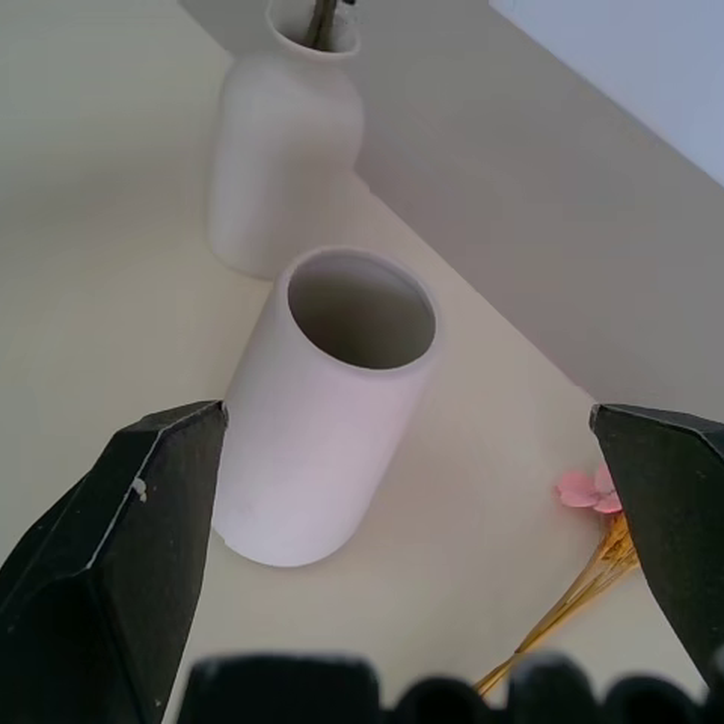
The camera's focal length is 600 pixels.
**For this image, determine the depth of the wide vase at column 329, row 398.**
19.3 centimetres.

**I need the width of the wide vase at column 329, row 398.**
6.6 centimetres.

